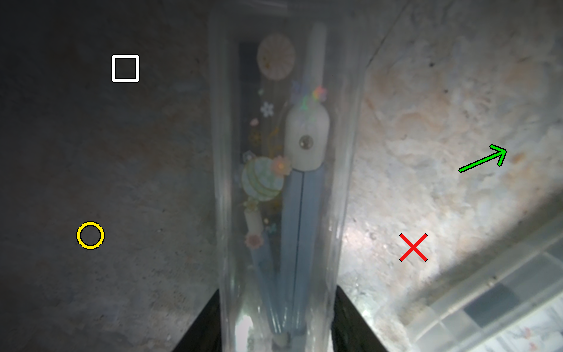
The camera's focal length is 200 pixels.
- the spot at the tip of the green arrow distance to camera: 3.1 in
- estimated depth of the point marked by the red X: 3.5 in
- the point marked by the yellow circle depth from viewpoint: 3.4 in
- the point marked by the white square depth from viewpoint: 2.8 in
